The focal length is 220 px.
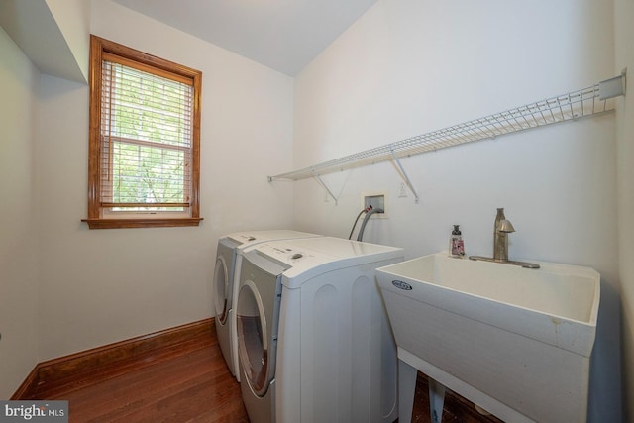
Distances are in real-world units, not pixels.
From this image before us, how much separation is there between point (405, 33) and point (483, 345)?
1.76 m

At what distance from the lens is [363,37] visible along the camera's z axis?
1732 millimetres

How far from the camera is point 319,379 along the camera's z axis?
0.86 m

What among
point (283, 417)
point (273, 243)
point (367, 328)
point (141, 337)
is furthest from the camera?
point (141, 337)

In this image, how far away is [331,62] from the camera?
2.05 metres

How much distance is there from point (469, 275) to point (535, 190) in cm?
46

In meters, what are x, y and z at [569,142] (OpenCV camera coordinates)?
(1.00, -0.28, 0.87)

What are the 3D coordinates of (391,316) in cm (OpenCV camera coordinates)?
(31, 43, 89)

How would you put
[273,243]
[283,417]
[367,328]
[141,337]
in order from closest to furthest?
1. [283,417]
2. [367,328]
3. [273,243]
4. [141,337]

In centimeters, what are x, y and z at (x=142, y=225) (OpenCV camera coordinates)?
(-140, 11, 175)

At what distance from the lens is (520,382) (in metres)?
0.59

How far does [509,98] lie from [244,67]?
7.47 feet

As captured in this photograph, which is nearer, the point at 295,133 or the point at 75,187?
the point at 75,187

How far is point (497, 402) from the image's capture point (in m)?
0.67

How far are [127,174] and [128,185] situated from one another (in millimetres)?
85

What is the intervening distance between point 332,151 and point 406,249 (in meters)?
1.09

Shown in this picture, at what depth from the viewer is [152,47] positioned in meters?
1.80

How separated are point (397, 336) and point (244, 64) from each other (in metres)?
2.67

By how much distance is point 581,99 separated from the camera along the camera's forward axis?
0.81 metres

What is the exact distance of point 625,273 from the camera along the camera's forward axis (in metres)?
0.66

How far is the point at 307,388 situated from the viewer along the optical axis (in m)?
0.83

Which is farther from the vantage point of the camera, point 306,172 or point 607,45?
point 306,172

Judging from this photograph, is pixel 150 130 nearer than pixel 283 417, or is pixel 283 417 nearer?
pixel 283 417
